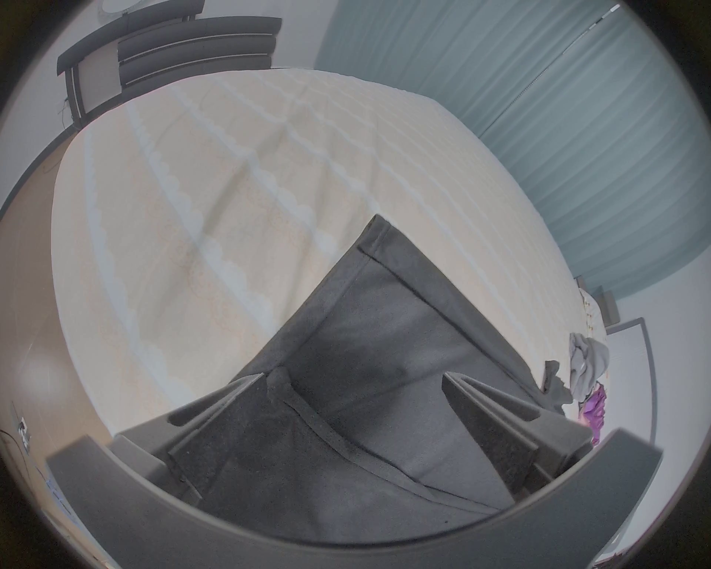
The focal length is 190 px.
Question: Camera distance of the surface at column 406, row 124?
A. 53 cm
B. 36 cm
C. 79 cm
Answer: B.

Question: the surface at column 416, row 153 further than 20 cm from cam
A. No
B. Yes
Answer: B.

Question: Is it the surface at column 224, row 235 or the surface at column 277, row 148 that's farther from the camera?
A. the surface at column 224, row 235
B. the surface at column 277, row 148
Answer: B.

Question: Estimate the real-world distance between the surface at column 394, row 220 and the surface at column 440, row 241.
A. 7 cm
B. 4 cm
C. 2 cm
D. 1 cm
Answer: A.

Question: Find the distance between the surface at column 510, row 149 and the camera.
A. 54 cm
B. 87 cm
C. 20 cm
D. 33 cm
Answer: B.

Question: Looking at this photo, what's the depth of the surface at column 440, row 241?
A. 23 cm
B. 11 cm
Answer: A.

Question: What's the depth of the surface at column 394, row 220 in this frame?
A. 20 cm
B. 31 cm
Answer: A.

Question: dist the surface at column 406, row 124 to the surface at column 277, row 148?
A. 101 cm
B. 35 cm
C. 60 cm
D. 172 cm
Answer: B.

